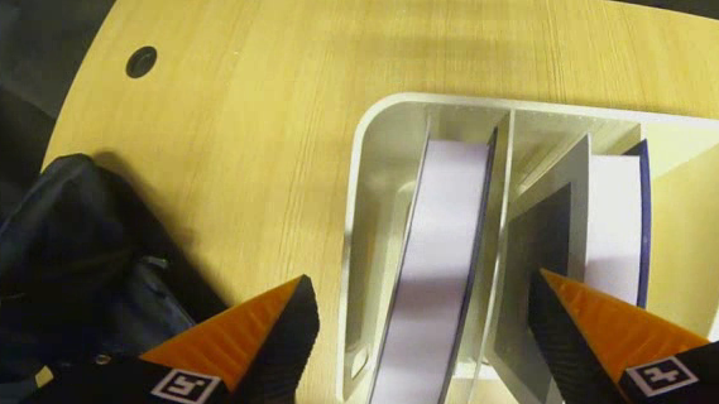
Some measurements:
### Which has the larger depth value, the spot at (288, 268) or the spot at (89, 123)?
the spot at (89, 123)

### How far apart, point to point, are the spot at (137, 41) and the spot at (293, 32)?
~10.5 inches

### Tell me how far into the scene the spot at (474, 263) sits, measured from the camera.
~6.3 inches

### Is it more than 10 inches from the camera to the spot at (178, 222)? (yes/no)
yes

### I'm wondering how far the spot at (89, 123) is from the spot at (326, 267).
~16.6 inches

### Is the separation between the spot at (326, 267) and the camera under 20 inches? (yes/no)
yes

### Straight-line distance, the spot at (178, 222) to the spot at (474, 263)?
~14.6 inches

### depth from camera for the spot at (293, 32)
~17.7 inches

